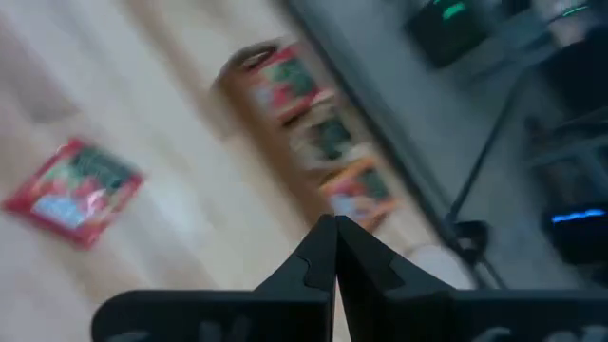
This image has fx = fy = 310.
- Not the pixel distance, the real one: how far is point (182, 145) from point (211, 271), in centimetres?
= 12.9
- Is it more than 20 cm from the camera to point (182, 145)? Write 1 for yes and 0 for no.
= 1
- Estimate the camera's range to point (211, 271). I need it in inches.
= 11.5
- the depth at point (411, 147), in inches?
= 81.9
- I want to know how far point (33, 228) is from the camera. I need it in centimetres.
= 23.0
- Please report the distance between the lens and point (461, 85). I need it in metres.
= 2.849
